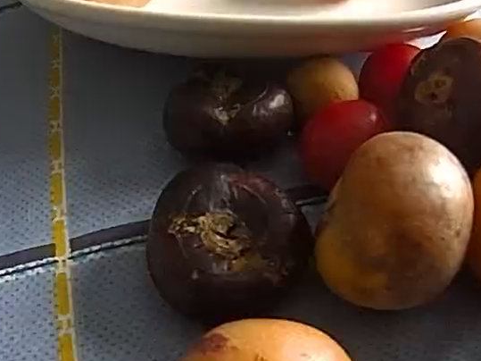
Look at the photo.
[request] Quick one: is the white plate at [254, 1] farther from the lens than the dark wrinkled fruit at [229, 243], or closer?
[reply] farther
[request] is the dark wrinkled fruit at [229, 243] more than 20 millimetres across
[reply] yes
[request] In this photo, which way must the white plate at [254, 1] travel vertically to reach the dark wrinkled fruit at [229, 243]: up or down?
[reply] down
